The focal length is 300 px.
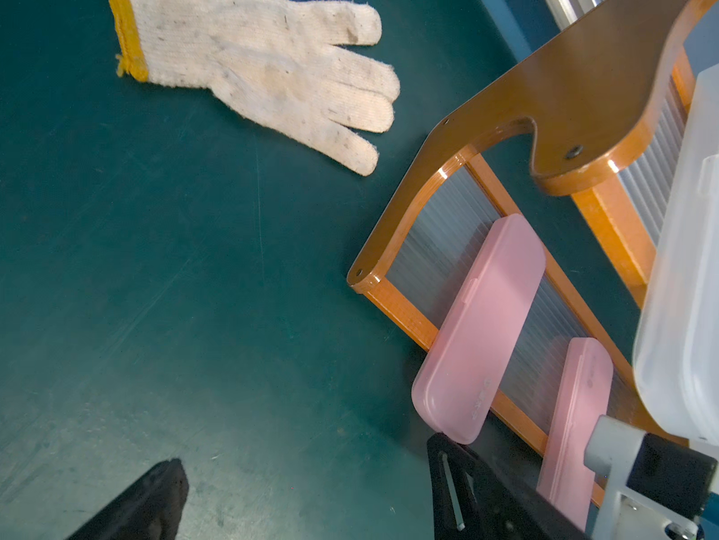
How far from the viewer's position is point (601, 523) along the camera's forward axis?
154 mm

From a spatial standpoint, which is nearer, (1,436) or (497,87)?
(1,436)

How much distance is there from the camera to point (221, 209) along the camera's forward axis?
0.659 ft

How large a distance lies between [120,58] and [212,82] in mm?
51

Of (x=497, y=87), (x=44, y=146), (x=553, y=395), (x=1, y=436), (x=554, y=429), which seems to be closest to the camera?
(x=1, y=436)

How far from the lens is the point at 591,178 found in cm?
13.3

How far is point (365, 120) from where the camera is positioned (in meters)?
0.264

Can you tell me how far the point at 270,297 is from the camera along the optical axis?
21.2 cm

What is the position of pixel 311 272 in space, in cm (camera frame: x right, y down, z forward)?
(-3.9, 0.3, 23.1)

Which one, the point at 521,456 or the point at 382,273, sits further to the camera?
the point at 521,456

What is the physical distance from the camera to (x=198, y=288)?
188mm

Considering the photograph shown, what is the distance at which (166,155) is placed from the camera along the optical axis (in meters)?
0.187

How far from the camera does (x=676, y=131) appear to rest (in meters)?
0.192

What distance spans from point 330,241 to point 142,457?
182mm

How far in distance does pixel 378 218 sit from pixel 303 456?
0.617 feet

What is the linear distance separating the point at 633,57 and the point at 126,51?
26.0 centimetres

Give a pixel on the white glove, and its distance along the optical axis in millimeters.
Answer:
(278, 69), 221 millimeters

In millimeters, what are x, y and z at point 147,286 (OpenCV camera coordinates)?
(-131, 10, 173)
